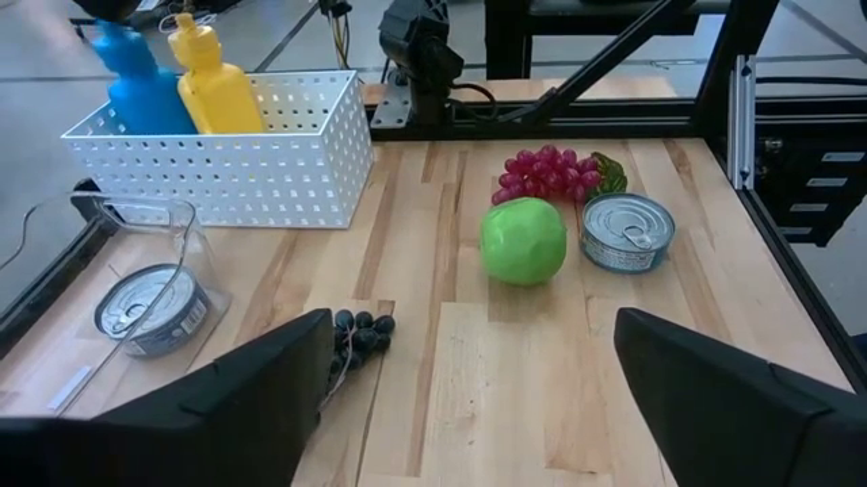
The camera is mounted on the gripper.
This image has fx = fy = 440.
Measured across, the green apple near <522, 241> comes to 2.9 in.
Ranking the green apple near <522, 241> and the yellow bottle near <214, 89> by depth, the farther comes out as the yellow bottle.
